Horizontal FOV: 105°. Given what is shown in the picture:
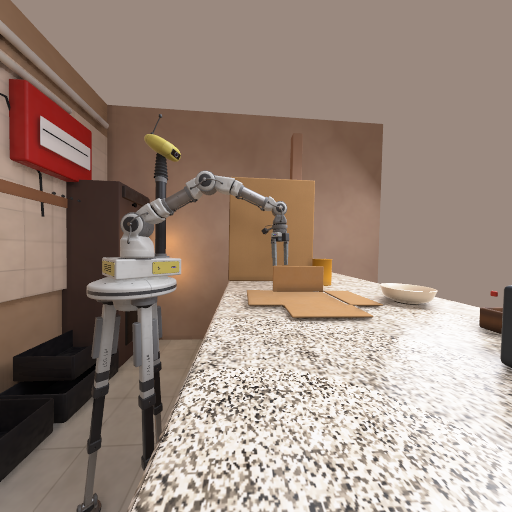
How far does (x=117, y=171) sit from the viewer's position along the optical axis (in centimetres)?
247.2

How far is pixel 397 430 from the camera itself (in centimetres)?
19.4

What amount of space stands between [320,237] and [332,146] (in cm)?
125.4

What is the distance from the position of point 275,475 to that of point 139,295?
0.75m

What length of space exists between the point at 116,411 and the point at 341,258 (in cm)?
279.0

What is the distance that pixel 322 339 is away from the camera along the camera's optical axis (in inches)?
15.48

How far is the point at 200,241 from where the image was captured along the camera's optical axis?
8.421 ft

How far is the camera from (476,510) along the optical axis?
134 mm

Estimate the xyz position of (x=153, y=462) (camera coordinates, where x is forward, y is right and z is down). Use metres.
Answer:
(0.162, -0.085, 0.172)

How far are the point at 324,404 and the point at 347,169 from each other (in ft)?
10.00

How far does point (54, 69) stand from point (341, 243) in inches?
138.02

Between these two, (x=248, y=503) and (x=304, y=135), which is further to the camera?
(x=304, y=135)

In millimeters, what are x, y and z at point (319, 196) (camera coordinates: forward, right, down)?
(2663, 871, -816)

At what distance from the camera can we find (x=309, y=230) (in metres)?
1.15

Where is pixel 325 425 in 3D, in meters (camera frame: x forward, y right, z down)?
(0.198, 0.071, 0.173)

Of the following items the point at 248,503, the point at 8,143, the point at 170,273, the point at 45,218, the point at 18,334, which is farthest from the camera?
the point at 45,218

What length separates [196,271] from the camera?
8.443 feet

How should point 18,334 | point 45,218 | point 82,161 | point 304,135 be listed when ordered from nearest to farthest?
point 18,334 < point 45,218 < point 82,161 < point 304,135

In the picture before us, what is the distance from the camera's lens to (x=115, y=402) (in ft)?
4.94

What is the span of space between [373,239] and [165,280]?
2801 millimetres

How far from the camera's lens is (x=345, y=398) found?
0.771 feet

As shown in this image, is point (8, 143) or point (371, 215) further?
point (371, 215)

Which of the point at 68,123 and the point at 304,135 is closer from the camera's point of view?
the point at 68,123
